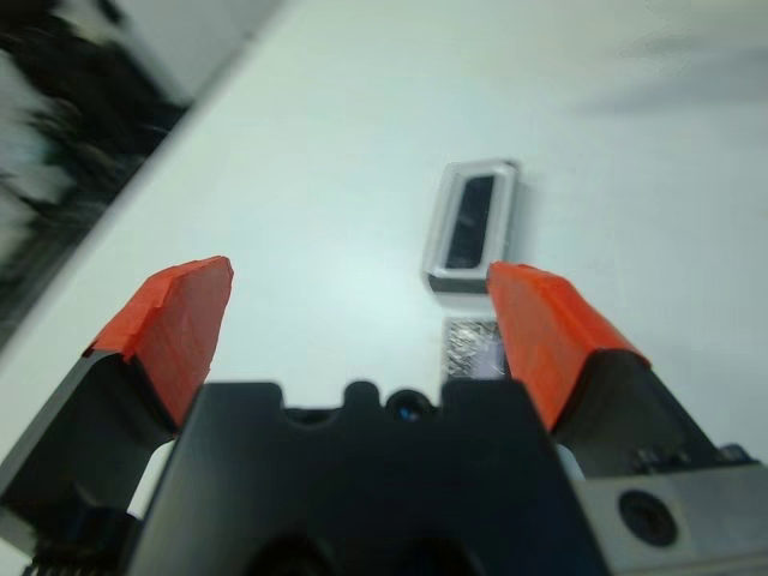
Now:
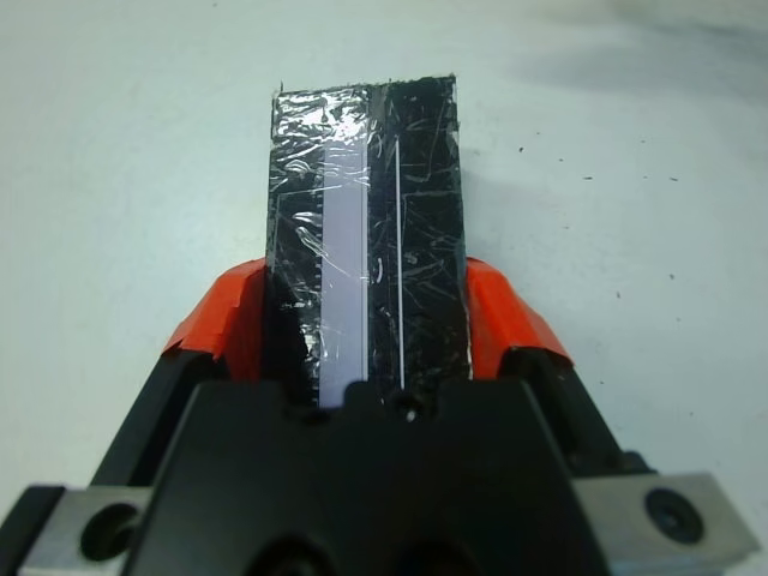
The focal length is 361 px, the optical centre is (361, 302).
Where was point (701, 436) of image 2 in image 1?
[704, 336]
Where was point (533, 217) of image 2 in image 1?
[593, 212]
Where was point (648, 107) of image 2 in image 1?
[700, 123]
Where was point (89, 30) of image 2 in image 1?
[316, 141]
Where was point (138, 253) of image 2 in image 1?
[351, 257]
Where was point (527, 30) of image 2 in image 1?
[604, 84]
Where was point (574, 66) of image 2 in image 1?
[640, 103]
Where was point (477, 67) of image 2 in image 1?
[561, 119]
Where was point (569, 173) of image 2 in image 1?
[625, 180]
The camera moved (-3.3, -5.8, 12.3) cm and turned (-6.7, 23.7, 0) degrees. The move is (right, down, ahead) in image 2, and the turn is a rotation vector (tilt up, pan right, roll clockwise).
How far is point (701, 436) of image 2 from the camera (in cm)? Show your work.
Same point in image 1: (704, 336)
Lens distortion: too large to triangulate
Estimated depth ≈ 13.2 cm
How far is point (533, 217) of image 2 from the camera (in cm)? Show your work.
Same point in image 1: (593, 212)
Lens distortion: small
With the camera's turn undone = (593, 212) rotated by (6.7, -23.7, 0) degrees = (422, 183)
Disparity in x = 422 - 533 = -111 px
Pixels from centre = 422 - 361 = 61 px
Depth = (focal length · move right - pixels from centre · move ahead) / disparity = (361 · (-3.3) - 61 · 12.3) / (-111) = (-1191.3 - 750.3) / (-111) = -1941.6 / (-111) = 17.5 cm
